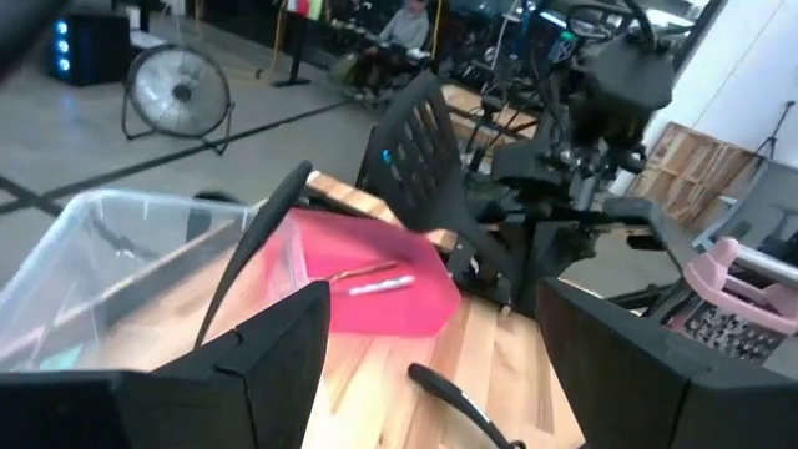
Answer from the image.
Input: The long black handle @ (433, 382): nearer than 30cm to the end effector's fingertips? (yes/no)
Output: No
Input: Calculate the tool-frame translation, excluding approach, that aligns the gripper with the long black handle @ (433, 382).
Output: Right: 2.5cm and down: 27.0cm
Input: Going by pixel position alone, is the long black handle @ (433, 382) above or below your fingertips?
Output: Below
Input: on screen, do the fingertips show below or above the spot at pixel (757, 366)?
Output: Above
